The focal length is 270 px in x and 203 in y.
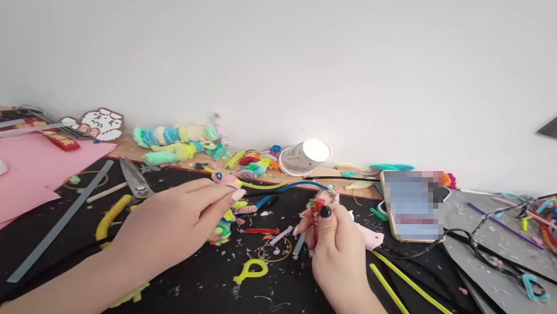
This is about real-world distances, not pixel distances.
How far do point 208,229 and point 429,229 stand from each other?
0.304 m

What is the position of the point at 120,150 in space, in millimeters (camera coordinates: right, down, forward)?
(-225, -11, 441)

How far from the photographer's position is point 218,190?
0.267m

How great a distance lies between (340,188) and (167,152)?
0.902ft

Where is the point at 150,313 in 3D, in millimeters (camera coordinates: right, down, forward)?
(-111, 186, 251)

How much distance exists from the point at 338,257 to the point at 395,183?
0.762 ft

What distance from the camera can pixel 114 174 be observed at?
15.24 inches

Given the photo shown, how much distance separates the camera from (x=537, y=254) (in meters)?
0.362

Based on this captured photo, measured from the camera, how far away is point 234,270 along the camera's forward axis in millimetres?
289

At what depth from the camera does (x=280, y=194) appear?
394 millimetres

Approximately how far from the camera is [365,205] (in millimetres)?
418

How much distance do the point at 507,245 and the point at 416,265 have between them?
0.192 meters

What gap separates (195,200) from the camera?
0.248m

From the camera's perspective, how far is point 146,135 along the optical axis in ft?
1.440

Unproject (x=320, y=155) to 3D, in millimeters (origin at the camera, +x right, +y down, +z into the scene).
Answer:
(65, -2, 403)

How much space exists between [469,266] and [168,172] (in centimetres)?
46.4

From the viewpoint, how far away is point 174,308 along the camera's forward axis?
25.5 cm

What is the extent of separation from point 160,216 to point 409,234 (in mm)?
315

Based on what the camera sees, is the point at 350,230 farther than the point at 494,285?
No
